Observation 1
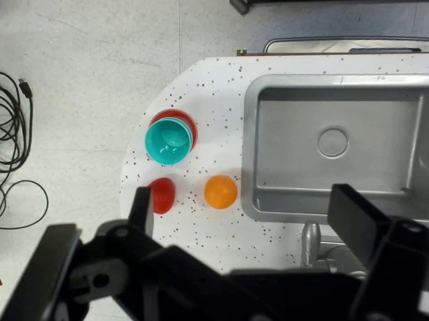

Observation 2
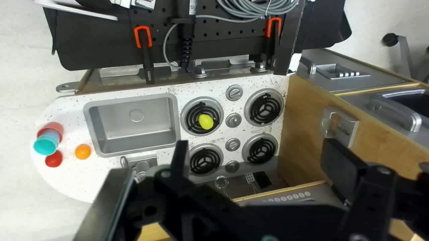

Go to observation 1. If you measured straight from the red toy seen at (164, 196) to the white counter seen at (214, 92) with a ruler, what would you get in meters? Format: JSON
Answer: {"result_m": 0.145}
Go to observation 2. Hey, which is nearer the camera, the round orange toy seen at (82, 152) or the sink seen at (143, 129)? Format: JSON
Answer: {"result": "round orange toy"}
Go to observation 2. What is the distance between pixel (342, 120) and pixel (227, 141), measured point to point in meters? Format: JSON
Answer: {"result_m": 0.368}
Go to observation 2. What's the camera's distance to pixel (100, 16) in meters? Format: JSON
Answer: {"result_m": 0.406}
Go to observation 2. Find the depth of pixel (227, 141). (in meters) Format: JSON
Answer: {"result_m": 0.826}
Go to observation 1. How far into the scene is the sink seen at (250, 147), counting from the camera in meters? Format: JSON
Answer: {"result_m": 0.414}
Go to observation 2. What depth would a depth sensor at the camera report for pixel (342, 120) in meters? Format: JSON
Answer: {"result_m": 0.565}
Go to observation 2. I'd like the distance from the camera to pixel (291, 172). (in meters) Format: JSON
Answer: {"result_m": 0.851}
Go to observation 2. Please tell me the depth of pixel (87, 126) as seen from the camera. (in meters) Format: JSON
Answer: {"result_m": 0.679}
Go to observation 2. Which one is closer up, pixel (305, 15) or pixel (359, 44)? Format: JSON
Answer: {"result": "pixel (305, 15)"}
